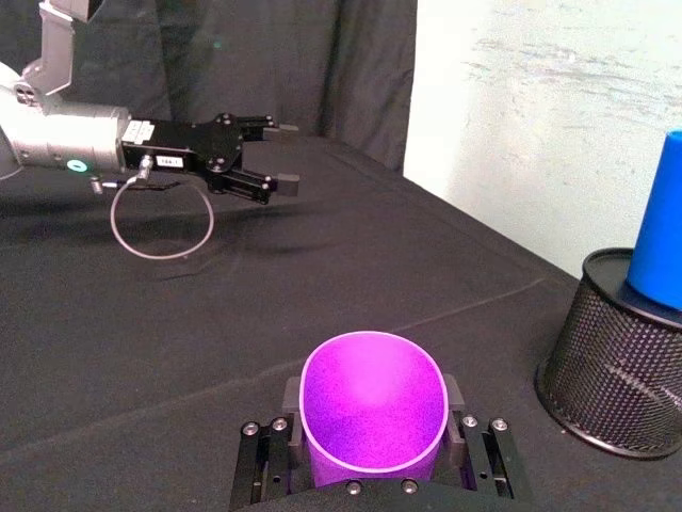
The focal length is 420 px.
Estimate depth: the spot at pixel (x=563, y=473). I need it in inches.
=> 9.4 in.
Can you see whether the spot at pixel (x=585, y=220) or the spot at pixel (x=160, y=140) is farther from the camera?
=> The spot at pixel (x=585, y=220).
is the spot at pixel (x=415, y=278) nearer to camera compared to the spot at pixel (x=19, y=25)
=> Yes.
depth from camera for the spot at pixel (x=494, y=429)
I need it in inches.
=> 5.5 in.
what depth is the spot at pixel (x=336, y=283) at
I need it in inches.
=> 15.6 in.
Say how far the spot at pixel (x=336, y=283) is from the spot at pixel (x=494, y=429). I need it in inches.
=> 10.5 in.
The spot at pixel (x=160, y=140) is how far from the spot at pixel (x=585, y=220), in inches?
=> 26.1 in.
